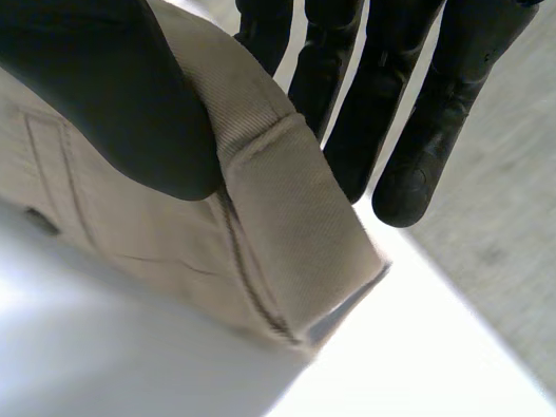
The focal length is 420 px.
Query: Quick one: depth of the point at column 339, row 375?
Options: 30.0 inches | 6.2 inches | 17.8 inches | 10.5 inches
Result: 10.5 inches
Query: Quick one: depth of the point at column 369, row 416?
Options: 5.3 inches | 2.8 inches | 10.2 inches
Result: 10.2 inches
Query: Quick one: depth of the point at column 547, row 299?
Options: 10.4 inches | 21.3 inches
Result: 21.3 inches
